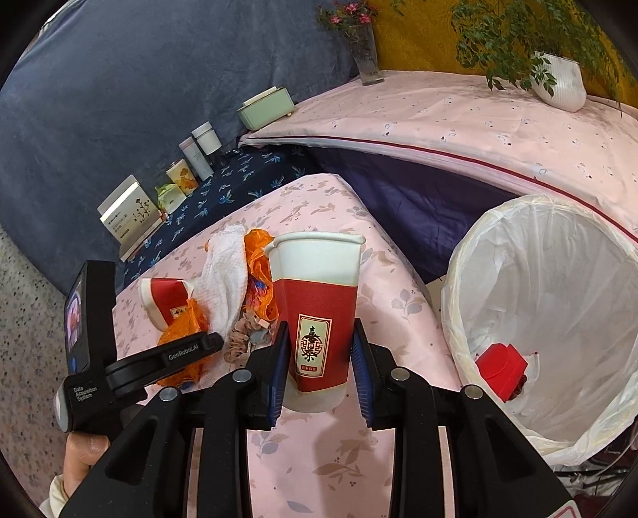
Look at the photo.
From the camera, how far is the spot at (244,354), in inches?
Its depth is about 8.2 inches.

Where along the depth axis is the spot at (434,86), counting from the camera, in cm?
The camera is 52.5 centimeters from the spot at (434,86).

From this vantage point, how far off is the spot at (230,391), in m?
Close to 0.068 meters.

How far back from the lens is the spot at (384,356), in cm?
Estimated at 9.1 centimeters.

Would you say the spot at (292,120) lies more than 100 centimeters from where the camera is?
no

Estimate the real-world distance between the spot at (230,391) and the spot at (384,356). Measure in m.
Best guess: 0.058 meters.

